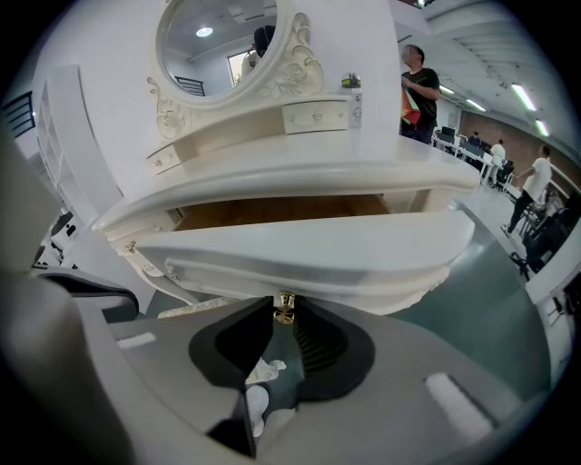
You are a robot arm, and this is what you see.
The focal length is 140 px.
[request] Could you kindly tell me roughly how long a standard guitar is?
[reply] About one metre
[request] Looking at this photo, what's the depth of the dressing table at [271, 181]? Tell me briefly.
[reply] It's about 12.0 cm away.
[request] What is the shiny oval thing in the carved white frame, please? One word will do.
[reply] Mirror
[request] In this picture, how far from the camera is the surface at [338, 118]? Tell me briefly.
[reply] About 29.0 cm.
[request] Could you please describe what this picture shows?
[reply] A gripper is at the partly open drawer of an ornate white dressing table, with several people and desks in the bright office-like room behind it.
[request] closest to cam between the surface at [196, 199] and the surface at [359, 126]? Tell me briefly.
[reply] The nearer one is the surface at [196, 199].
